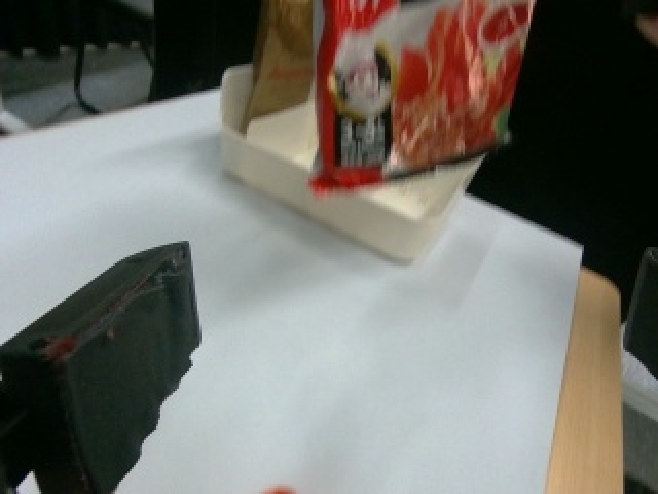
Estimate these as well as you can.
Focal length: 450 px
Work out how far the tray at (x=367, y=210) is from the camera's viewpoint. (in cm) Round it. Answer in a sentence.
The tray at (x=367, y=210) sits 37 centimeters from the camera.
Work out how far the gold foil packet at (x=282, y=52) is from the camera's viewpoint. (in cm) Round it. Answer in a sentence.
The gold foil packet at (x=282, y=52) sits 40 centimeters from the camera.
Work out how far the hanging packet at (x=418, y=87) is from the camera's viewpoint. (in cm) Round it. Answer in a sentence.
The hanging packet at (x=418, y=87) sits 24 centimeters from the camera.
